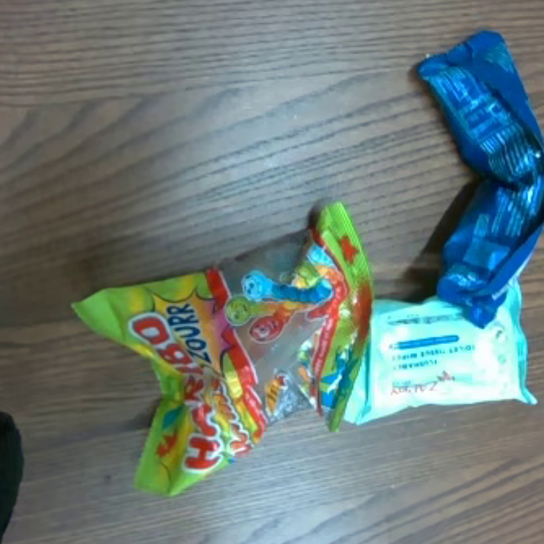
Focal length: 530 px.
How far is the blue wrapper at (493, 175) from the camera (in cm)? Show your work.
Real size: about 16.5 cm
Endpoints: (481, 33), (504, 296)
Apparent size = sqrt((504 - 481)^2 + (296 - 33)^2) = 264 px
Depth = focal length * real size / apparent size = 530 * 16.5 / 264 = 33.1 cm
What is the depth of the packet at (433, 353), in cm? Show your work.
Real size: about 6.5 cm
Endpoints: (427, 300), (439, 402)
Apparent size = sqrt((439 - 427)^2 + (402 - 300)^2) = 103 px
Depth = focal length * real size / apparent size = 530 * 6.5 / 103 = 33.4 cm
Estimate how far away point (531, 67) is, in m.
0.353
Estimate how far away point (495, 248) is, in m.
0.329
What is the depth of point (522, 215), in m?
0.327
